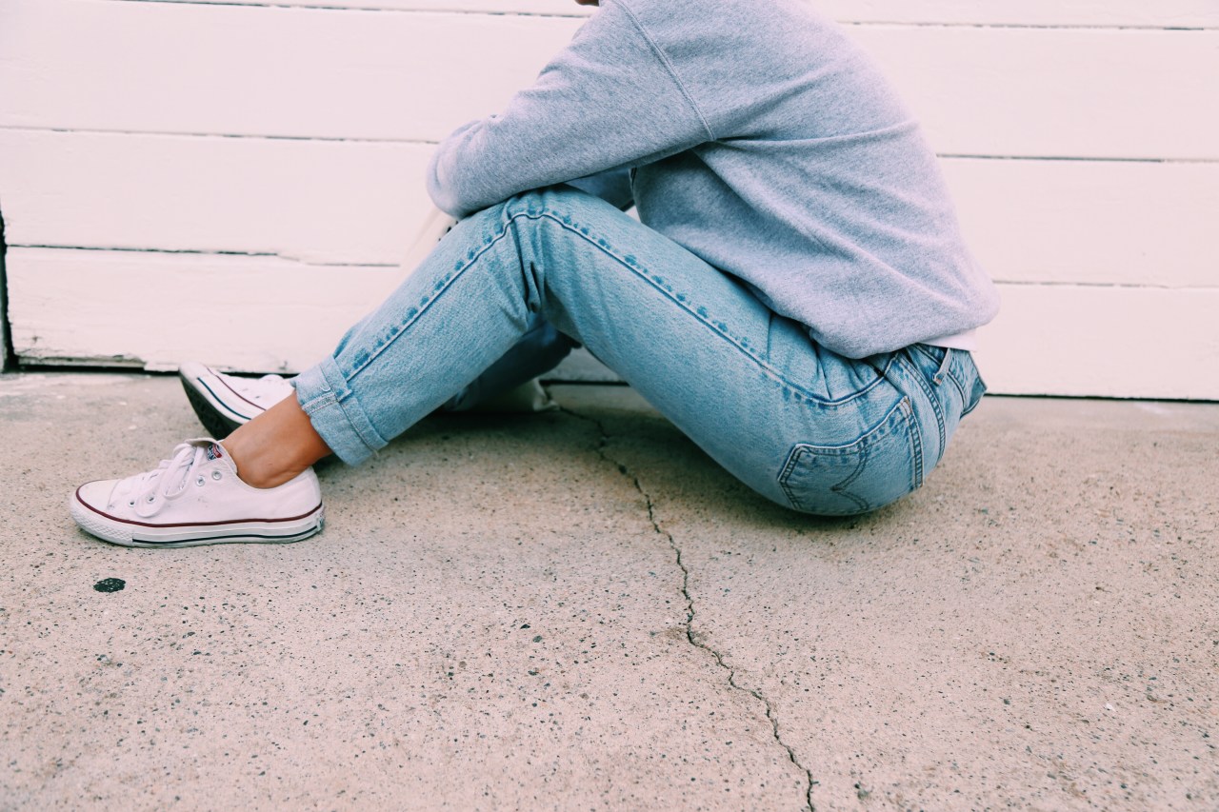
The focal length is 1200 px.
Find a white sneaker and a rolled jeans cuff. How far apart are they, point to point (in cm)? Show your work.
White sneaker: at (196, 504), depth ≈ 127.8 cm
Rolled jeans cuff: at (336, 413), depth ≈ 127.2 cm
Gap across the image ≈ 17.9 cm
Depth gap = 127.8 - 127.2 = 0.6 cm
Total distance = √(gap across the image² + depth gap²) = √(17.9² + 0.6²) = 17.9 cm
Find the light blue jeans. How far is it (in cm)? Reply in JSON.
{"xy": [652, 346], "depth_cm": 125.4}
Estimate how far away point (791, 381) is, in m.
1.225
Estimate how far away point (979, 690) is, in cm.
111.1
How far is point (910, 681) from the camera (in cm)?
112.1
